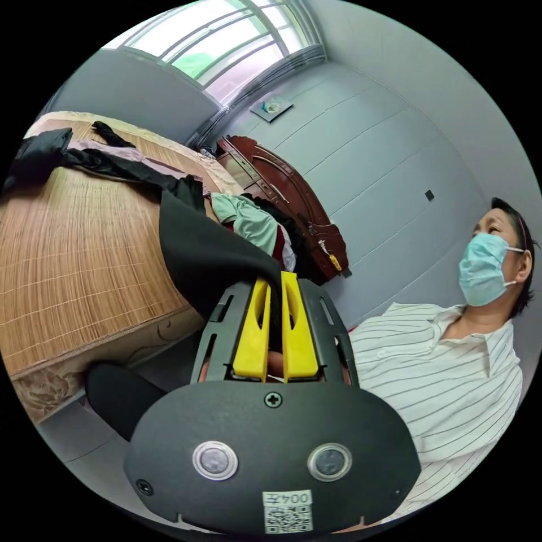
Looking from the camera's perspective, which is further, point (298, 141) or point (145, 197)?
point (298, 141)

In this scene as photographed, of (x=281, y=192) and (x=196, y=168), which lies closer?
(x=196, y=168)

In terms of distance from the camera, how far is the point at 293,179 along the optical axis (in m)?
1.759

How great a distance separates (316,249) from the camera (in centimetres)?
163.2

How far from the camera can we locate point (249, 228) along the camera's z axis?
950mm

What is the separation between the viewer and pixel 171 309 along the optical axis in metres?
0.418

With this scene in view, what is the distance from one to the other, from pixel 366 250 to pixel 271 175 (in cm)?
148.0

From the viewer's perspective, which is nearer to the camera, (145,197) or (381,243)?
(145,197)

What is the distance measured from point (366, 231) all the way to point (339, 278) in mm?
641

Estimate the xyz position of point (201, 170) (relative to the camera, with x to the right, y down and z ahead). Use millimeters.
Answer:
(-733, -1087, 1338)

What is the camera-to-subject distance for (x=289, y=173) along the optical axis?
5.778 feet

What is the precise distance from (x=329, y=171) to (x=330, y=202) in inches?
16.05

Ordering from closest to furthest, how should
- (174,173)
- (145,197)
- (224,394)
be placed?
(224,394)
(145,197)
(174,173)

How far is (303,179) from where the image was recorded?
68.15 inches

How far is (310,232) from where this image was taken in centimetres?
169.8

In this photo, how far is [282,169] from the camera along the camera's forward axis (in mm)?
1780

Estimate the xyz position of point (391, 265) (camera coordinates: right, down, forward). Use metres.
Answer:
(1.391, -0.117, 1.549)

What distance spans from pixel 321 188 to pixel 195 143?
2.097 meters

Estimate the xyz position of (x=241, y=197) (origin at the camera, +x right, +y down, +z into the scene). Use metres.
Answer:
(-0.228, -0.590, 1.106)

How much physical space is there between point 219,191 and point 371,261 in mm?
1806

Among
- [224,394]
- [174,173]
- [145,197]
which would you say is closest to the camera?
[224,394]

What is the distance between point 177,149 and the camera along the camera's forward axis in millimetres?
1147

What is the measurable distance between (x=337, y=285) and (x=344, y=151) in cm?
169.6
